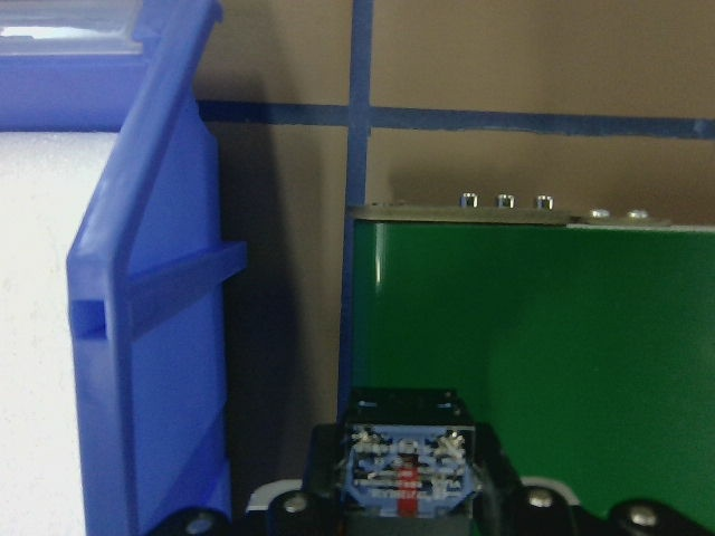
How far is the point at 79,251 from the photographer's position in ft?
0.423

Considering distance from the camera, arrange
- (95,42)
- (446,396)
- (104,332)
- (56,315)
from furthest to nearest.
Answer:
(56,315)
(95,42)
(446,396)
(104,332)

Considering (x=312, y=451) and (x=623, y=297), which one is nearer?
(x=312, y=451)

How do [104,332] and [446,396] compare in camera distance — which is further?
[446,396]

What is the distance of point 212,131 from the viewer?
0.840ft

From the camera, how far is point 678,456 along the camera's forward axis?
0.199 metres

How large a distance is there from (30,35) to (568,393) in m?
0.244

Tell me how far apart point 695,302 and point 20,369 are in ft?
0.956

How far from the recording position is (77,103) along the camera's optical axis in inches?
8.37

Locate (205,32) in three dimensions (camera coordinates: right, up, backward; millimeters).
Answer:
(-59, 90, -195)

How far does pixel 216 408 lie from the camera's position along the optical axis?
0.249 meters

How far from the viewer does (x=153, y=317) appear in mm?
152

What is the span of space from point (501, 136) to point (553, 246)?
0.086 metres

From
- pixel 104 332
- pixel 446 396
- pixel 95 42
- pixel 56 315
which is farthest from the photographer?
pixel 56 315

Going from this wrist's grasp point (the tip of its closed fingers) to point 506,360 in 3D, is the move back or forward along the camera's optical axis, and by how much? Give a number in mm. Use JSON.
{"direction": "forward", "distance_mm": 36}

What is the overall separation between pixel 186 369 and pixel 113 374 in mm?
65

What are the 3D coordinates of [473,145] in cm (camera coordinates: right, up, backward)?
(5.5, 6.1, -25.4)

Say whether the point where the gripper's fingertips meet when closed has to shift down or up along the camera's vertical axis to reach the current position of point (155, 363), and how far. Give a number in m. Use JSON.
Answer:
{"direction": "up", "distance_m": 0.028}

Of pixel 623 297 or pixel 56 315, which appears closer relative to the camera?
pixel 623 297

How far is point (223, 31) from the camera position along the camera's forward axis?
0.249m

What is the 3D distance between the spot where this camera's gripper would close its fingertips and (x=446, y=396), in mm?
23

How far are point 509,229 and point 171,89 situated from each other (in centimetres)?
12.6

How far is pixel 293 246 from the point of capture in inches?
10.38

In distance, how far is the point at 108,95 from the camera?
207 millimetres

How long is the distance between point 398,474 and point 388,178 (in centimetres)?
15.7

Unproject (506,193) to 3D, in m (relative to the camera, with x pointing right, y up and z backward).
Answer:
(0.073, 0.038, -0.258)

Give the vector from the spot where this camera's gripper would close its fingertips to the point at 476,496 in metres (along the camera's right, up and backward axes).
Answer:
(0.018, -0.001, 0.026)
